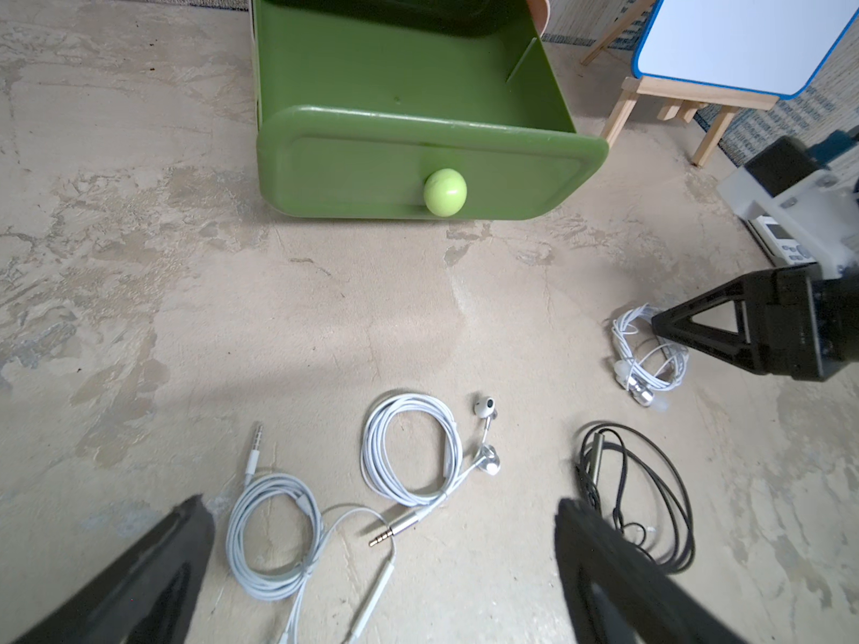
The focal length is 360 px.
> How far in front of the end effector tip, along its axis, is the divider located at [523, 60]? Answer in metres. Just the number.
0.257
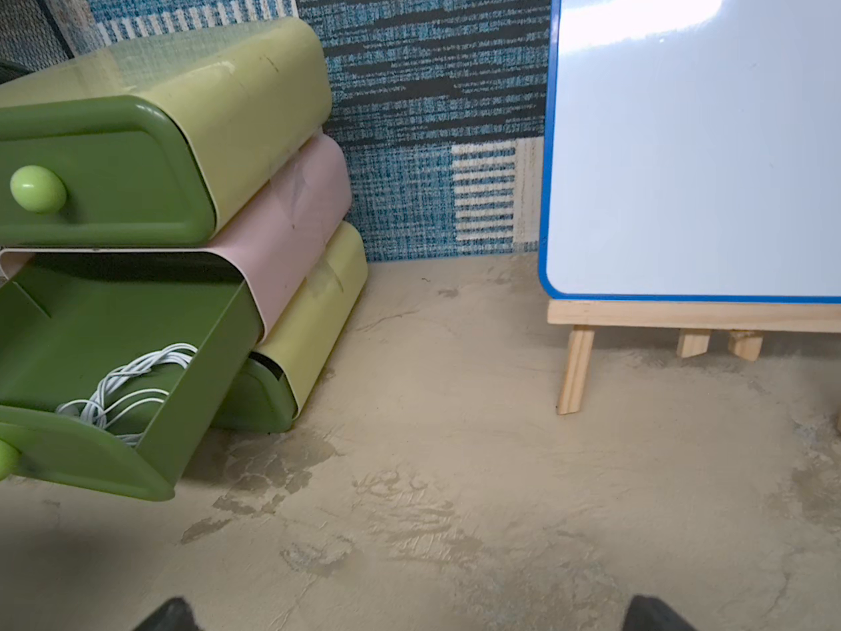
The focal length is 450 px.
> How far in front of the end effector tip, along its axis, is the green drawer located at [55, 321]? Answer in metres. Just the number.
0.271
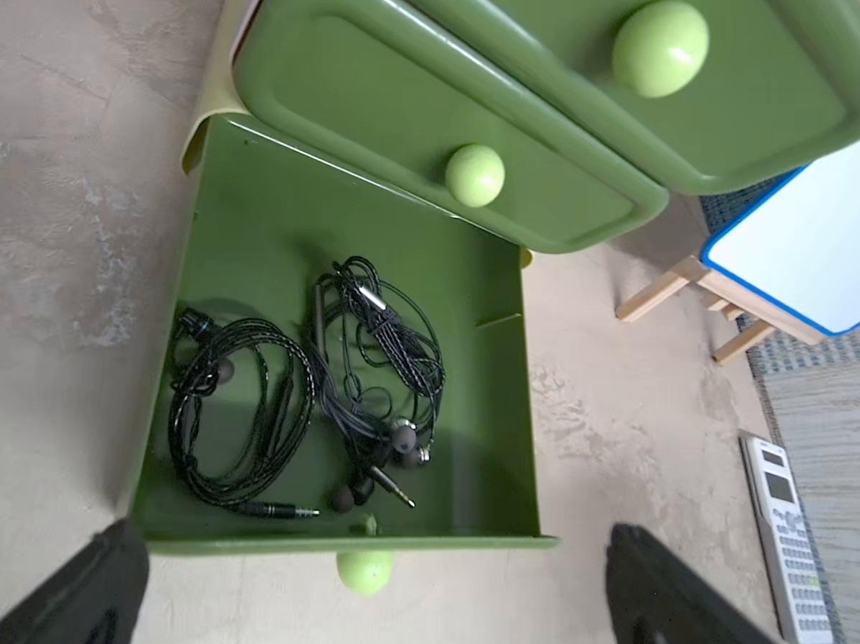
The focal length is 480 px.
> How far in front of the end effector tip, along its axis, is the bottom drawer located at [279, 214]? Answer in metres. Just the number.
0.188
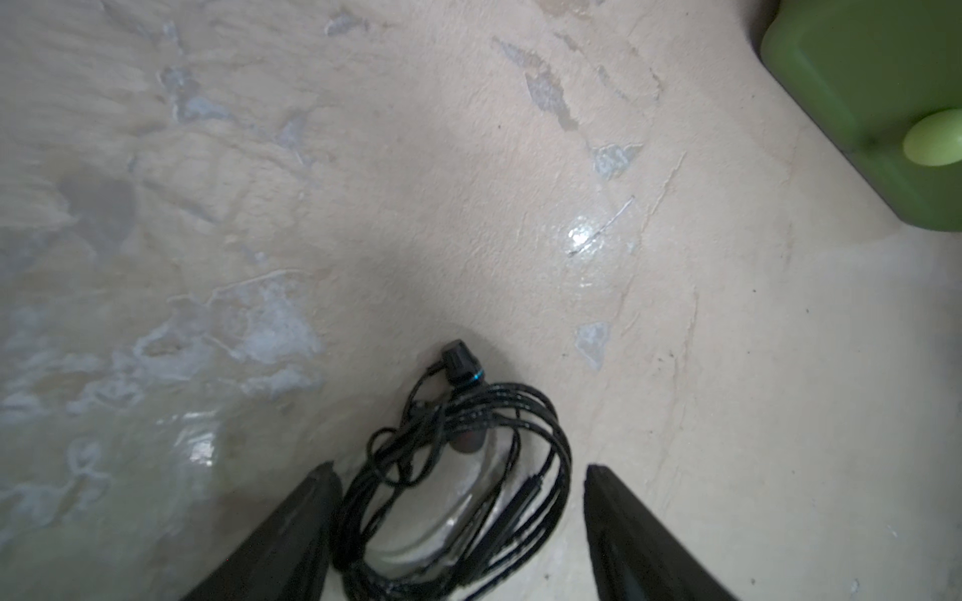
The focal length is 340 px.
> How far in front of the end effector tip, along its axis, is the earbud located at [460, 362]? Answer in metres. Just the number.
0.018
